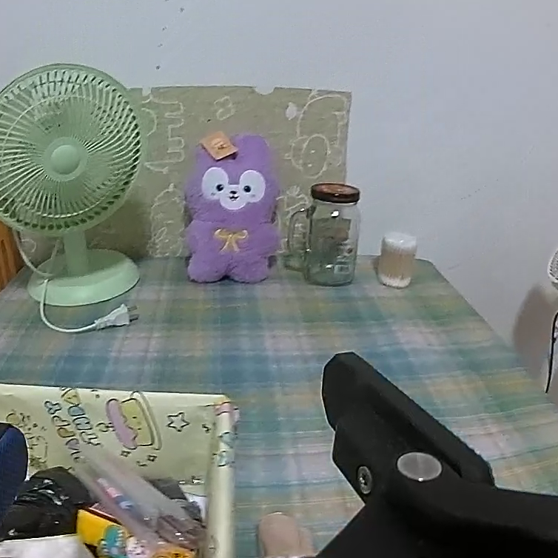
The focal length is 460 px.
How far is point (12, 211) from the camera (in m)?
0.51
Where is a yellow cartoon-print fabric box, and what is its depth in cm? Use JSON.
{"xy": [177, 435], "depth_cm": 29.4}
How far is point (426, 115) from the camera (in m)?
0.65
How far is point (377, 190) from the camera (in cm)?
71.2
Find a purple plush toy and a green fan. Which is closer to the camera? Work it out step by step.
Purple plush toy: pixel (234, 192), depth ≈ 63.6 cm
Green fan: pixel (58, 141), depth ≈ 47.6 cm
Comparison: 47.6 < 63.6
Closer: green fan
